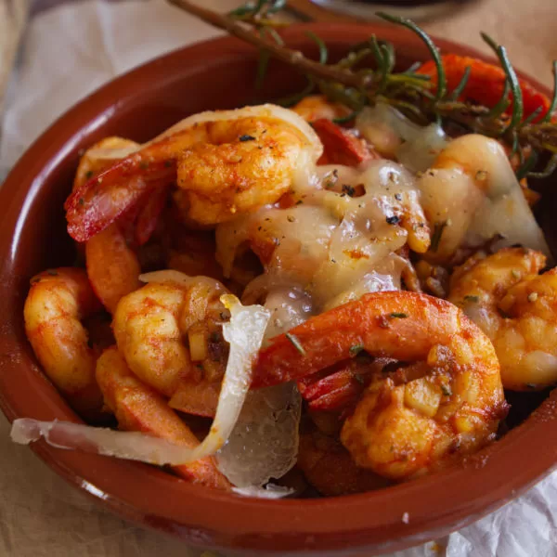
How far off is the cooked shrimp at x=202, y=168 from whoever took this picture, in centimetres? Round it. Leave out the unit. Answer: 23
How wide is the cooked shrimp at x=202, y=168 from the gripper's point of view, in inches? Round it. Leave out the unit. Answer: 1
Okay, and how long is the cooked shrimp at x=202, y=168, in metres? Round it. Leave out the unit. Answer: 0.06
